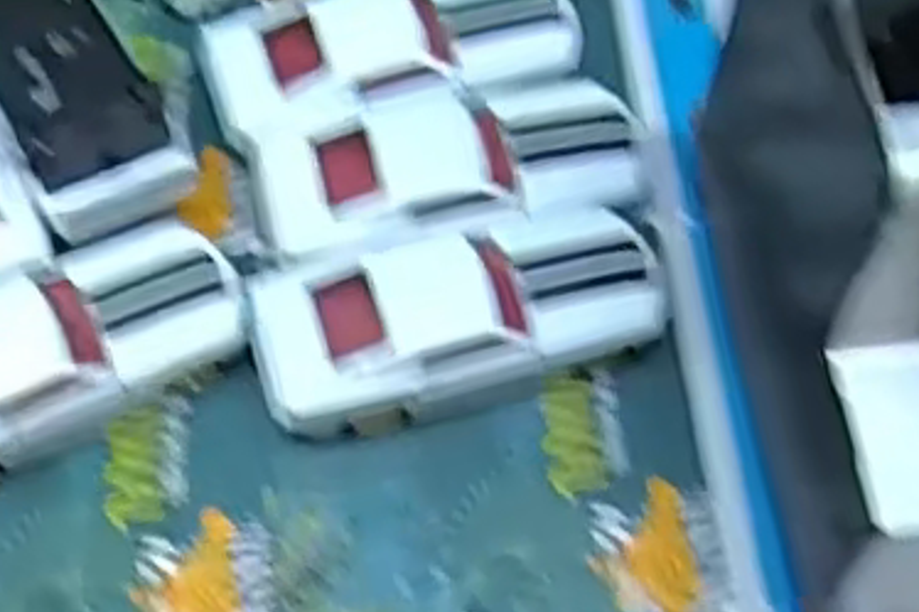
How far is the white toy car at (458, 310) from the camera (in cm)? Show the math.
Opposite edges: (257, 369), (659, 261)
Real span ~ 13.4 cm
Span in the image = sqrt((659 - 257)**2 + (369 - 261)**2) = 416 px
Focal length ~ 1390 px
Distance from the camera = focal length * real span / span in the image = 1390 * 13.4 / 416 = 44.8 cm
